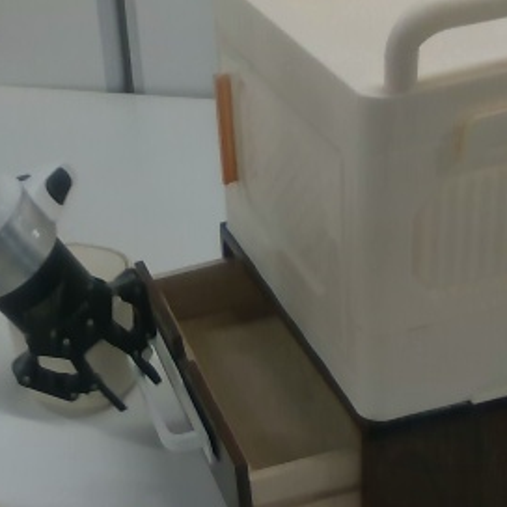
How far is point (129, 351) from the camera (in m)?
0.955
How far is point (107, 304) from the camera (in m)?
0.927
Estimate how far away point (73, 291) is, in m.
0.888
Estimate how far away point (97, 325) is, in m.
0.924
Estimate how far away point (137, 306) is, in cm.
93.4
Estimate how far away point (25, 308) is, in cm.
88.1
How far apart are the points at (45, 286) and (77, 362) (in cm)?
9.4
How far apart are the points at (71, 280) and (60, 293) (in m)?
0.015
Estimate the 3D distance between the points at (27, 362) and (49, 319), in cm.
6.7
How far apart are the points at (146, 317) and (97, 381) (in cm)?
7.0
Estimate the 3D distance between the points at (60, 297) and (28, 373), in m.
0.088
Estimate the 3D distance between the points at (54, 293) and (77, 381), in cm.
11.5
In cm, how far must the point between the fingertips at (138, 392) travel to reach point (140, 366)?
3.6
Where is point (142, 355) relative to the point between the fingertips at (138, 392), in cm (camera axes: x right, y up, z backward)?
0.2, 3.3, 2.8
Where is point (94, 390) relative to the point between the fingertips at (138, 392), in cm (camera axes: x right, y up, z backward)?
-3.9, 0.3, 2.9
